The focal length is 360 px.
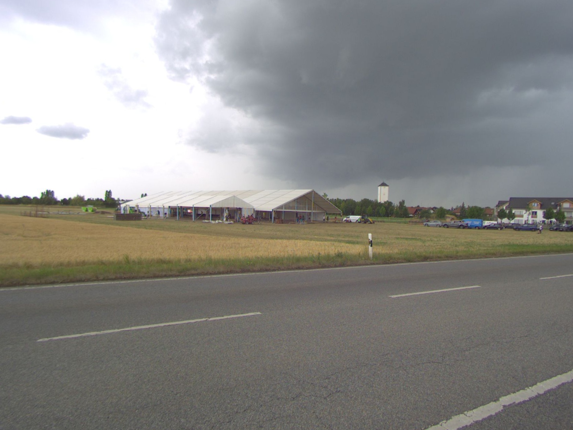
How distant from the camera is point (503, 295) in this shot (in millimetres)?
7385

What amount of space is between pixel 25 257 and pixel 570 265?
1811cm

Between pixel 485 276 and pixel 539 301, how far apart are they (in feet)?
9.91

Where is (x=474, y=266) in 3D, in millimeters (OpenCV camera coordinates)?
(6146, 1621, 12034)

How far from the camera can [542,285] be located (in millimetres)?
8721

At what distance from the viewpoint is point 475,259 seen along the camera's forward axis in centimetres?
1416

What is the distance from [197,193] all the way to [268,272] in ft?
228

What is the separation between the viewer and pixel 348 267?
11.0 meters

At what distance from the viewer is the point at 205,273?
930 cm

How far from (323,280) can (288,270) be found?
177 centimetres

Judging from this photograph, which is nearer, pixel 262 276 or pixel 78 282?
pixel 78 282

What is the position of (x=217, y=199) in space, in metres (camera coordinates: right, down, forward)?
(-13.24, -2.92, 68.89)

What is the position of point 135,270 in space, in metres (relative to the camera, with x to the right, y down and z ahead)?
(-3.80, 1.33, 8.85)

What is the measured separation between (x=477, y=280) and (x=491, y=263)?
4.59m

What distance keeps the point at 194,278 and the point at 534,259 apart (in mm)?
13525

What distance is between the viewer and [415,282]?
8617 mm

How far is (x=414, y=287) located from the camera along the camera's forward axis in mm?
8041

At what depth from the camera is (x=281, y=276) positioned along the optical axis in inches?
359

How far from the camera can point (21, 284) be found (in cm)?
730

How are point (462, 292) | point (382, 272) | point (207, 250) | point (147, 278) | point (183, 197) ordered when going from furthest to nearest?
point (183, 197), point (207, 250), point (382, 272), point (147, 278), point (462, 292)

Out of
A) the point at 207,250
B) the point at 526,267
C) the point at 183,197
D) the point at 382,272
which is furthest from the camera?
the point at 183,197

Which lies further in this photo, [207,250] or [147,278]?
[207,250]

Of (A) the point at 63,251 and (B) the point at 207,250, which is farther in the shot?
(B) the point at 207,250
